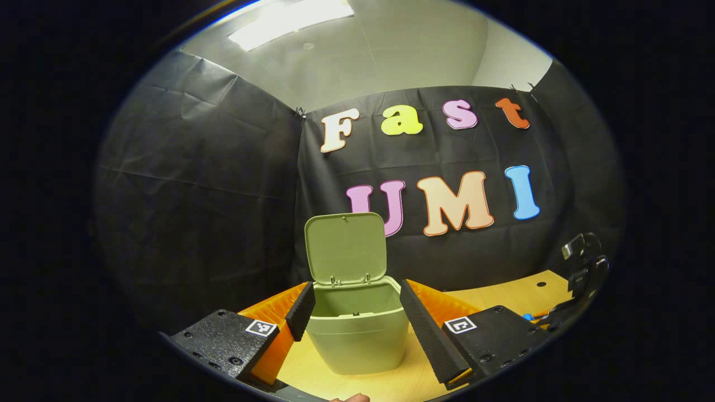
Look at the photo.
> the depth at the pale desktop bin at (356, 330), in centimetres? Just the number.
25.2
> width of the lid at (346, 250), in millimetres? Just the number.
193
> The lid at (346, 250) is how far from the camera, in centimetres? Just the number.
41.5
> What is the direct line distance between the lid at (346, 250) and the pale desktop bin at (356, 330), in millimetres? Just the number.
218
